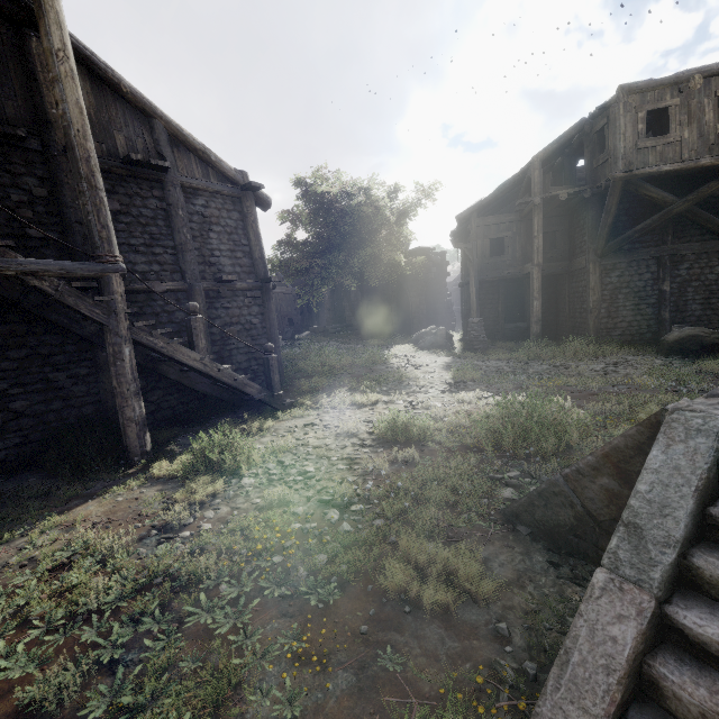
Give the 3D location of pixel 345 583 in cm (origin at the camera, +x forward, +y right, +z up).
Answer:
(338, -13, -211)

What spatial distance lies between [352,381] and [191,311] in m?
5.66

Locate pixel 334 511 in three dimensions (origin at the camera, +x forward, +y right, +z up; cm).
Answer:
(457, -32, -193)

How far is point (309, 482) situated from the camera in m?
5.49

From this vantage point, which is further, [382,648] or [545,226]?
[545,226]

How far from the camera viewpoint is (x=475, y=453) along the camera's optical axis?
579 centimetres

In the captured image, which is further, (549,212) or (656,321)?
(549,212)

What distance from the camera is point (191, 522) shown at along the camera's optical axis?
462 centimetres

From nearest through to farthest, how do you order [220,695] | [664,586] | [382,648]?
[664,586]
[220,695]
[382,648]

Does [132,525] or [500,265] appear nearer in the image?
[132,525]

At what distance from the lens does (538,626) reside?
9.04ft

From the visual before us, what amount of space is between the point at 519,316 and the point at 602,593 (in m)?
23.3

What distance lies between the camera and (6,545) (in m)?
4.55

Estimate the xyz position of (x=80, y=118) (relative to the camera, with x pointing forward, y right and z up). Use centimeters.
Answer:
(637, -494, 427)

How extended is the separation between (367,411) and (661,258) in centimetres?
1449

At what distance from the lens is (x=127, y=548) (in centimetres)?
416

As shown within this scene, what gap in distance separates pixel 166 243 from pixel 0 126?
3.50m

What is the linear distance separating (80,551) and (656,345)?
63.2 feet

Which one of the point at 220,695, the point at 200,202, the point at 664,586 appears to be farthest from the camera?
the point at 200,202

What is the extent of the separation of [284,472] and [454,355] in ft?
38.8

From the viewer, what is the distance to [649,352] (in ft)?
43.4

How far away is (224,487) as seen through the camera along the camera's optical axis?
5543 mm

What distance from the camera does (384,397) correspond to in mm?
10430
